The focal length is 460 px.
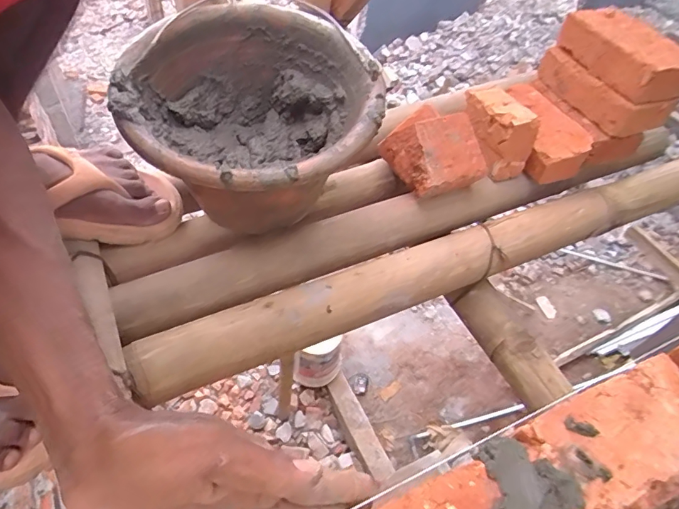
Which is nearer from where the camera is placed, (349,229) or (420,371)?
(349,229)

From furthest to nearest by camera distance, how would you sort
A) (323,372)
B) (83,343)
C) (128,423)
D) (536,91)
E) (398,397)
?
(398,397) > (323,372) > (536,91) > (83,343) > (128,423)

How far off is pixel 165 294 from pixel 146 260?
0.243 ft

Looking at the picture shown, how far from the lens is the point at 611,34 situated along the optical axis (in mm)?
615

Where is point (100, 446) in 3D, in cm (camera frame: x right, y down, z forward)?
(-11.7, 9.4, 22.1)

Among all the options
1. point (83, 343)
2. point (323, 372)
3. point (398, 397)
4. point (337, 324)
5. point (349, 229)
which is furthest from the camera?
point (398, 397)

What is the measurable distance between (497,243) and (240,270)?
29.4 cm

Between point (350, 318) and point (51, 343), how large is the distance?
0.294 m

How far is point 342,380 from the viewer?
7.806 feet

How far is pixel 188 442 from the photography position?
225 mm

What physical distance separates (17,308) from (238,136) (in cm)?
34.6

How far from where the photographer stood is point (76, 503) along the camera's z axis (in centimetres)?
22.4

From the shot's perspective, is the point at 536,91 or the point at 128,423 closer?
the point at 128,423

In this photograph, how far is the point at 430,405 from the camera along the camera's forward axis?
268.2 cm

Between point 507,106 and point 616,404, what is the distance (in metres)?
0.364

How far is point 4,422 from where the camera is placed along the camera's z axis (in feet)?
1.128

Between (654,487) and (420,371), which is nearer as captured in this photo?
(654,487)

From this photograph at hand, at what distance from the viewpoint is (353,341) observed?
284.0cm

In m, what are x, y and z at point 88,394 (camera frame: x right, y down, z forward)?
(-0.133, 0.074, 0.239)

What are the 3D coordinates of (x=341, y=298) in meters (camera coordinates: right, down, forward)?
(0.002, 0.045, 0.483)

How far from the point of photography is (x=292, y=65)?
533 millimetres

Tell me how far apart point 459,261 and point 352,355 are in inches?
91.16

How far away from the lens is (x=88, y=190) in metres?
0.475
